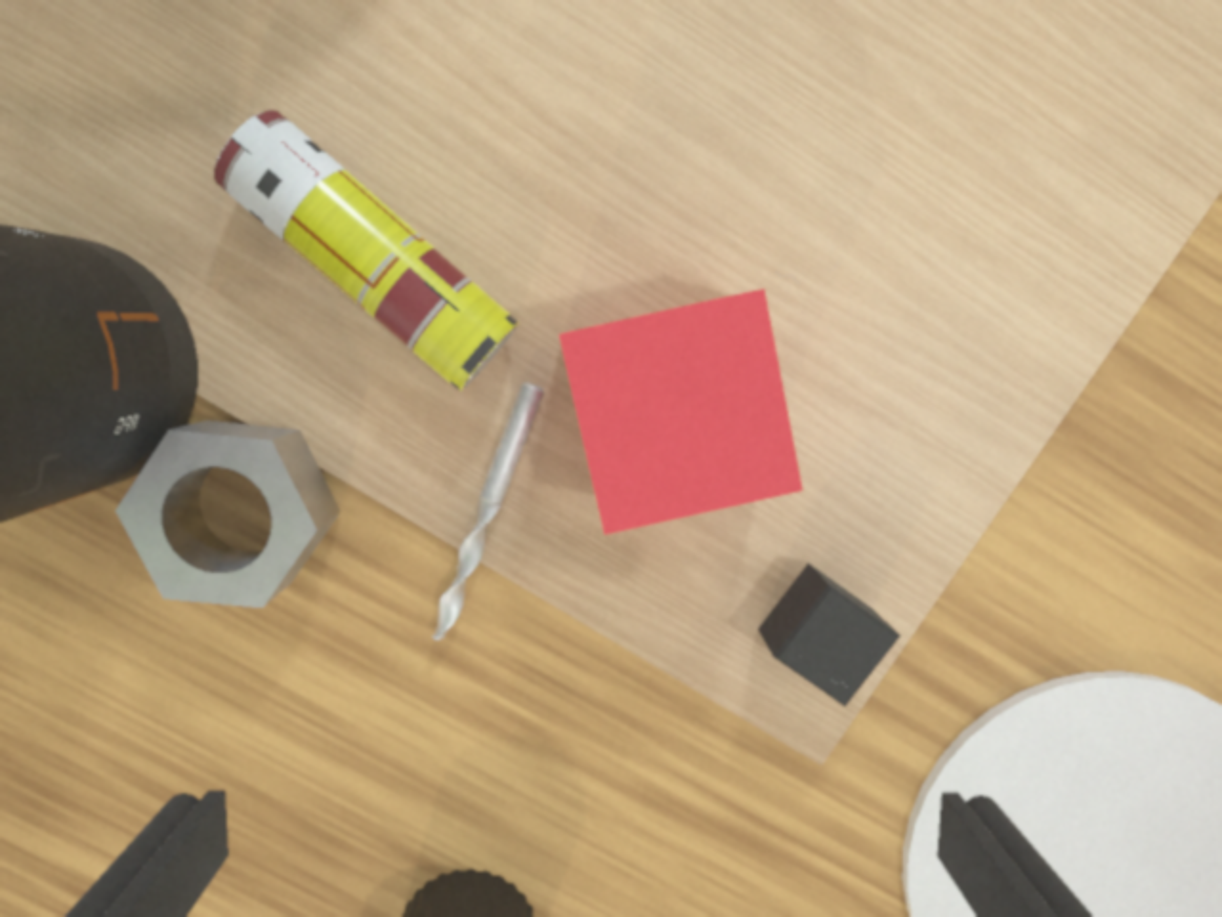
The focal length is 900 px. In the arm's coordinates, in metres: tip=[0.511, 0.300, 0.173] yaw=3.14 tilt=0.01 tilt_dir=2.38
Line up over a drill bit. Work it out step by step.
Drill bit: pixel (489, 501)
Going straight down, the gripper lands at: (586, 591)
Error right in the image ≈ -0.024 m
Error up in the image ≈ 0.024 m
Image right, in the arm's axes = (cos(yaw), sin(yaw)) = (cos(3.14), sin(3.14)) = (-1.000, 0.002)
Image up, in the arm's axes = (-sin(yaw), cos(yaw)) = (-0.002, -1.000)
Move = error right × image right + error up × image up = -0.024 × (-1.000, 0.002) + 0.024 × (-0.002, -1.000) = (0.024, -0.024) m
New position = tip + move = (0.511, 0.300) + (0.024, -0.024) = (0.535, 0.276) m
Length of the move = √(0.024² + (-0.024)²) = 0.034 m
Lined up before the move (within 0.02 m)? 0.034 ≥ 0.02, so no
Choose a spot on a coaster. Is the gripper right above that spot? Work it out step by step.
Coaster: pixel (1091, 795)
Going straight down, the gripper lands at: (586, 591)
Error right in the image ≈ 0.132 m
Error up in the image ≈ -0.054 m
Image right, in the arm's axes = (cos(yaw), sin(yaw)) = (cos(3.14), sin(3.14)) = (-1.000, 0.002)
Image up, in the arm's axes = (-sin(yaw), cos(yaw)) = (-0.002, -1.000)
Move = error right × image right + error up × image up = 0.132 × (-1.000, 0.002) + (-0.054) × (-0.002, -1.000) = (-0.132, 0.054) m
New position = tip + move = (0.511, 0.300) + (-0.132, 0.054) = (0.379, 0.354) m
Length of the move = √((-0.132)² + 0.054²) = 0.143 m
Lined up (within 0.02 m)? 0.143 ≥ 0.02, so no
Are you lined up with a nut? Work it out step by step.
Nut: pixel (184, 528)
Going straight down, the gripper lands at: (586, 591)
Error right in the image ≈ -0.094 m
Error up in the image ≈ 0.019 m
Image right, in the arm's axes = (cos(yaw), sin(yaw)) = (cos(3.14), sin(3.14)) = (-1.000, 0.002)
Image up, in the arm's axes = (-sin(yaw), cos(yaw)) = (-0.002, -1.000)
Move = error right × image right + error up × image up = -0.094 × (-1.000, 0.002) + 0.019 × (-0.002, -1.000) = (0.094, -0.019) m
New position = tip + move = (0.511, 0.300) + (0.094, -0.019) = (0.605, 0.281) m
Length of the move = √(0.094² + (-0.019)²) = 0.096 m
Lined up (within 0.02 m)? 0.096 ≥ 0.02, so no
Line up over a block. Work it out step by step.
Block: pixel (827, 635)
Going straight down, the gripper lands at: (586, 591)
Error right in the image ≈ 0.055 m
Error up in the image ≈ -0.004 m
Image right, in the arm's axes = (cos(yaw), sin(yaw)) = (cos(3.14), sin(3.14)) = (-1.000, 0.002)
Image up, in the arm's axes = (-sin(yaw), cos(yaw)) = (-0.002, -1.000)
Move = error right × image right + error up × image up = 0.055 × (-1.000, 0.002) + (-0.004) × (-0.002, -1.000) = (-0.055, 0.004) m
New position = tip + move = (0.511, 0.300) + (-0.055, 0.004) = (0.456, 0.304) m
Length of the move = √((-0.055)² + 0.004²) = 0.055 m
Lined up before the move (within 0.02 m)? 0.055 ≥ 0.02, so no
